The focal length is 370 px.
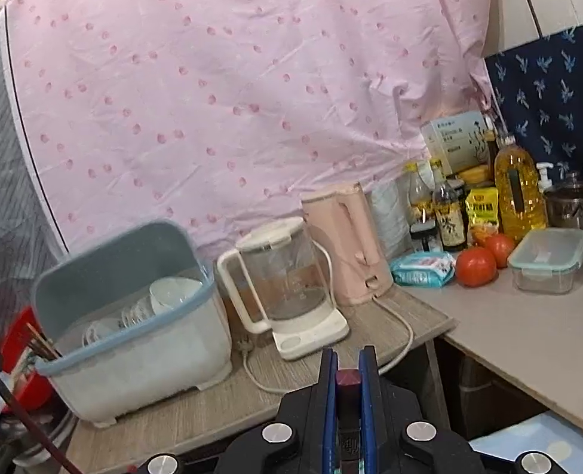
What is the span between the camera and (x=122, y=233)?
2.263 ft

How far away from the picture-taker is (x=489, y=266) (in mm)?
694

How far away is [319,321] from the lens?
693mm

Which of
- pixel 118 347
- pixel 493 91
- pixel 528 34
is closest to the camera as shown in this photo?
pixel 118 347

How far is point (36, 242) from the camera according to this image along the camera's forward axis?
30.26 inches

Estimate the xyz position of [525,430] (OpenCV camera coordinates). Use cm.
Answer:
(30.4, 25.4, 36.8)

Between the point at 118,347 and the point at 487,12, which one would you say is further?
the point at 487,12

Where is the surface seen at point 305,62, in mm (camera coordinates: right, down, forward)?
(22, -439, 861)

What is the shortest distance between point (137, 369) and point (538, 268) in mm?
749

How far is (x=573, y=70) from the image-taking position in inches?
26.11

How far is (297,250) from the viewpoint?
0.690 meters

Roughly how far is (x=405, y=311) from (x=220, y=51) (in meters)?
0.716

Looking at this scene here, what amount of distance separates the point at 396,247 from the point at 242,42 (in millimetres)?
666

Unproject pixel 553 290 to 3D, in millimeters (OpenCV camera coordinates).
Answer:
(482, 93, 558)

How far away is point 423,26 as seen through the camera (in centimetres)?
87.0

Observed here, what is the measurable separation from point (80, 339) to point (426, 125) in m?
1.091

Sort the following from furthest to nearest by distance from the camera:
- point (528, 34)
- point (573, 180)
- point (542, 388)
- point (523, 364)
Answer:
point (528, 34), point (573, 180), point (523, 364), point (542, 388)

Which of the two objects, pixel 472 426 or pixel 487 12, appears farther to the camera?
pixel 487 12

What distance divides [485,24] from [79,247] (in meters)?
1.287

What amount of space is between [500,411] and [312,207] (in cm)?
64.7

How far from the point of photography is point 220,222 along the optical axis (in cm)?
87.1

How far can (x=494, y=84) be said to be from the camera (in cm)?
96.7

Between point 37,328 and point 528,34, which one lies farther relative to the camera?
point 528,34
